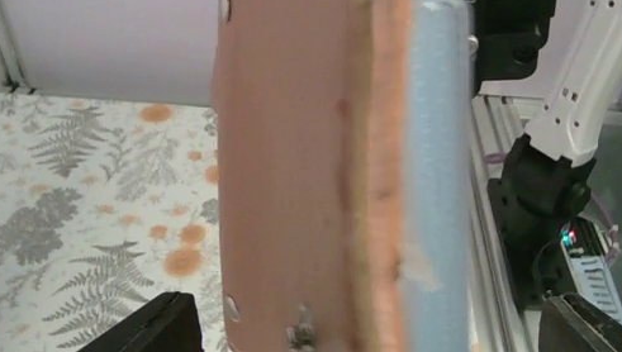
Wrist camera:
Out of the spot at [536, 158] and the spot at [8, 43], which one is the farther away?
Answer: The spot at [8, 43] lies farther out.
Quick one: depth of the spot at [527, 232]?
Answer: 60.5 centimeters.
Estimate, in the real 3D scene, the distance from the spot at [8, 43] to the spot at [72, 243].
Answer: I'd say 42.0 centimeters.
What is the distance between the camera and the spot at [546, 112]?
Answer: I'd say 52.9 centimeters.
Give the depth of the spot at [72, 243] relative to the camera.
Answer: The camera is 64.6 centimeters from the spot at [72, 243].
Give the 3D distance separating the spot at [527, 232] and the spot at [37, 3].
Answer: About 76.6 centimeters.
closer one? the spot at [51, 346] / the spot at [37, 3]
Answer: Should be the spot at [51, 346].
Judging from the image, how far is the spot at [536, 158] from the spot at [546, 112]?
Answer: Approximately 5.1 centimeters.
